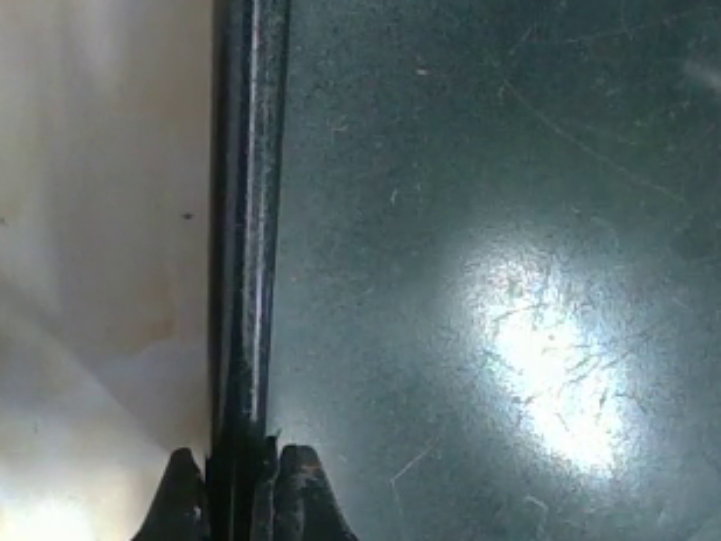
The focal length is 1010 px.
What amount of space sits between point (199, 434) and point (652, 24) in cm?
9.1

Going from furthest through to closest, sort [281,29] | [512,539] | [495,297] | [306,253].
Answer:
[512,539] > [495,297] > [306,253] > [281,29]

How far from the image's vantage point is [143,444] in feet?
0.489

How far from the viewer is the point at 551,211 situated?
0.538 ft

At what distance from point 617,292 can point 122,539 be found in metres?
0.094

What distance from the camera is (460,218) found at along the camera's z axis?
0.156 m

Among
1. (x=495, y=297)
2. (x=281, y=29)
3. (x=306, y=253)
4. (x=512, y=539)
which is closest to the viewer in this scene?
(x=281, y=29)

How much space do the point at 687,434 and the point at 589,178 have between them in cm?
7.3

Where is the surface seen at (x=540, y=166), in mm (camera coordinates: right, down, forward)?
(27, -15, 158)

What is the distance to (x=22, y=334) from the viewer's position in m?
0.131

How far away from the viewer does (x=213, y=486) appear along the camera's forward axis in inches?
4.95

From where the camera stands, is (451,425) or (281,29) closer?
(281,29)

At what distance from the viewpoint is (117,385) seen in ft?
0.465

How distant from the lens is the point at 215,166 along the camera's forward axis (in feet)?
0.424

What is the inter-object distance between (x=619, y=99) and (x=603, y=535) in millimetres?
98

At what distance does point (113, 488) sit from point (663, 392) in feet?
0.354

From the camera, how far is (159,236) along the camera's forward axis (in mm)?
134

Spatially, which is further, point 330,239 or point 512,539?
point 512,539

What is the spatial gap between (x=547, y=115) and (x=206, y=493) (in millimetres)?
75

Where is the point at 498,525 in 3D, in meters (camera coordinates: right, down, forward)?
(0.026, 0.050, 0.196)

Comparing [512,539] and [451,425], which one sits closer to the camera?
[451,425]

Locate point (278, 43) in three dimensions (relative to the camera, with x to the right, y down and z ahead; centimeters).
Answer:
(-1.0, -2.8, 12.5)

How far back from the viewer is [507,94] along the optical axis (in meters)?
0.149
